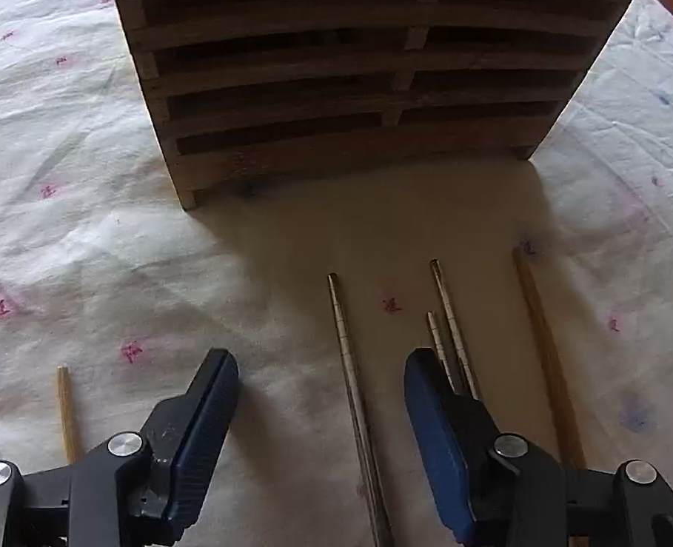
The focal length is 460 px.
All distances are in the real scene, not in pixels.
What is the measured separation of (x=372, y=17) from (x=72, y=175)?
4.69 inches

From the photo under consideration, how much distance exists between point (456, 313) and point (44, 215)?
0.14 meters

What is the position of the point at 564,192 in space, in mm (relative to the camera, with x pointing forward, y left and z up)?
(170, -94, 32)

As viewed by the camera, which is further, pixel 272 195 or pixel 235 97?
pixel 272 195

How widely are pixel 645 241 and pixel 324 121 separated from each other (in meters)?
0.15

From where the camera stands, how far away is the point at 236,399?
0.12m

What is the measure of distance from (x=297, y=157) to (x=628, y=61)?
0.785ft

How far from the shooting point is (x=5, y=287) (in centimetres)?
12.4

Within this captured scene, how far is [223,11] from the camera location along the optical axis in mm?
85

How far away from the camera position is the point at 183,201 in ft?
0.47

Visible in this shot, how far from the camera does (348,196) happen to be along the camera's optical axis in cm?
15.5

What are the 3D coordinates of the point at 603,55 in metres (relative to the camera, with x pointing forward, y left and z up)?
(0.223, -0.167, 0.130)

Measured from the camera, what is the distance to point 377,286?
142 mm

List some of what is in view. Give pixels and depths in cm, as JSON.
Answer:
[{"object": "wooden holder", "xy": [362, 4], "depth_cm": 9.3}]

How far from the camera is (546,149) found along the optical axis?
0.18m

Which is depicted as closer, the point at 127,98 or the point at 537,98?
the point at 537,98

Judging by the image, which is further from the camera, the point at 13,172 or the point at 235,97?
the point at 13,172

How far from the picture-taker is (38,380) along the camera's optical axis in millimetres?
114
